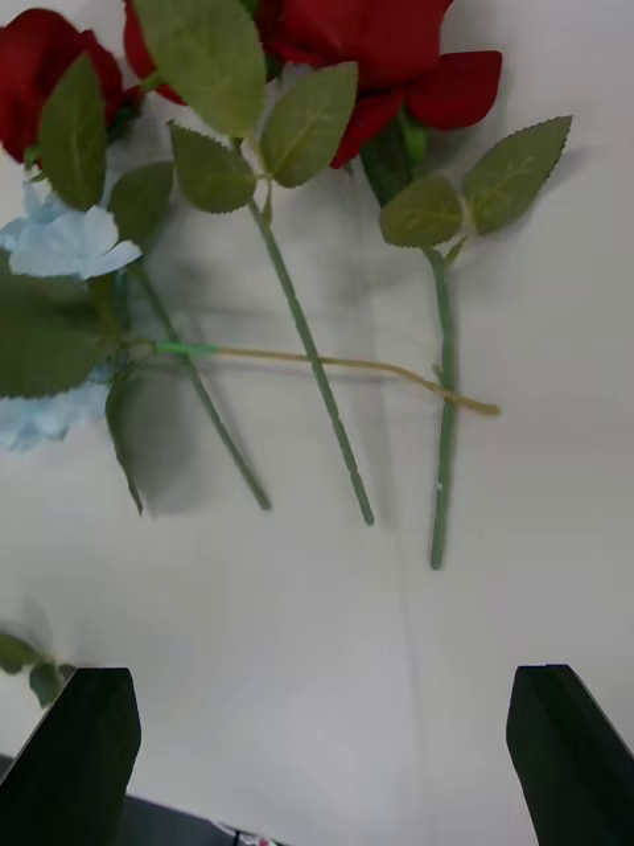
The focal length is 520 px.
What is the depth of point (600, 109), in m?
0.224
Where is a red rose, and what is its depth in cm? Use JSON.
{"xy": [396, 54], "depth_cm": 21.0}
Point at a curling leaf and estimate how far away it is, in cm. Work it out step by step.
Position in the image: (511, 177)
Endpoints: (495, 145), (540, 190)
Size in pixels = sqrt((540 - 495)**2 + (190 - 145)**2) = 64 px
Physical size ~ 2.9 cm
Distance from the camera = focal length * physical size / size in pixels = 520 * 2.9 / 64 = 23.6 cm
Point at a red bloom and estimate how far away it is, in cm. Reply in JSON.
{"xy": [33, 54], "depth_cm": 26.7}
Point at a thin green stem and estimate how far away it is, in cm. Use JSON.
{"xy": [139, 271], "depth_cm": 33.5}
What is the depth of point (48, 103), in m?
0.248
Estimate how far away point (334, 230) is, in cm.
28.4
